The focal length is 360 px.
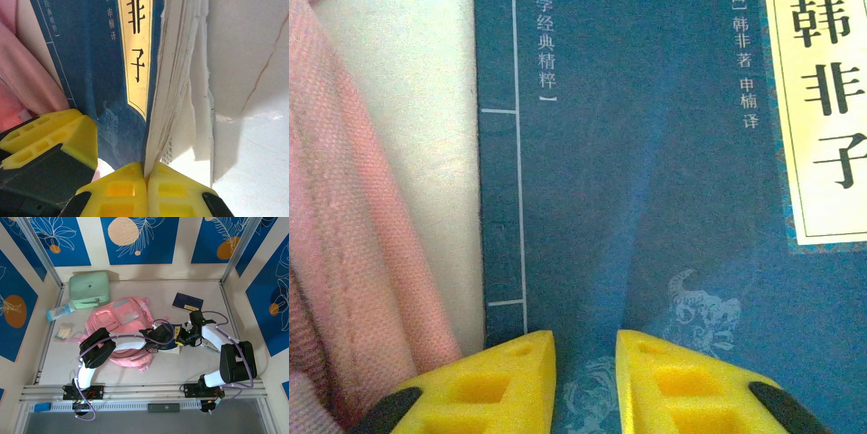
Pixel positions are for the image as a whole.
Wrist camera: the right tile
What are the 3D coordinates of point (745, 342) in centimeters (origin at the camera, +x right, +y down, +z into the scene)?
(4.6, 3.5, 9.8)

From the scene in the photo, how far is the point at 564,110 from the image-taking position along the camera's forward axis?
9.6 cm

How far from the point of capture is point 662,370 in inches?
2.76

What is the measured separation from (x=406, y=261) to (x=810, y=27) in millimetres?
134

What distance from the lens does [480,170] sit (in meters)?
0.091

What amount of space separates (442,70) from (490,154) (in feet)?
0.084

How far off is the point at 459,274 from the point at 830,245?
0.343ft

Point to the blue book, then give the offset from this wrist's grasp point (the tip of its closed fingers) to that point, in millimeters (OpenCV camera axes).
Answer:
[649, 181], offset (18, -45, 5)

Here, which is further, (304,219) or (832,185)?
(832,185)

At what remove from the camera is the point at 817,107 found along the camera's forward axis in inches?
4.21

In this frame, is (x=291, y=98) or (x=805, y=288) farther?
(x=805, y=288)

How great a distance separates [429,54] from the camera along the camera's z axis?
9.1 cm

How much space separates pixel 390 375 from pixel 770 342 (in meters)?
0.095

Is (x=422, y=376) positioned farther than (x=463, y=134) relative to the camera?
No

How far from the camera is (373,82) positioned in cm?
8.6

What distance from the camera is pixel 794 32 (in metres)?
0.109

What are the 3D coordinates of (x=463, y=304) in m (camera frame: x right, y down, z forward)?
(-0.030, 0.023, 0.091)

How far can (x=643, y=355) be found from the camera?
0.076m
